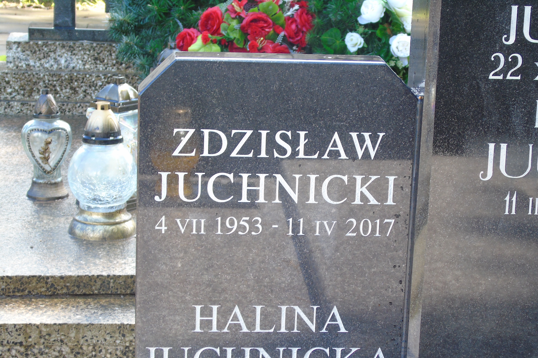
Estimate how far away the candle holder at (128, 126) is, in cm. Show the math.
Edges: (128, 84), (127, 208)
True span ≈ 27.7 cm
Span in the image = √((128 - 127)² + (208 - 84)²) = 124 px
Focal length ≈ 1460 px
Distance = focal length · true span / span in the image = 1460 · 27.7 / 124 = 326.1 cm
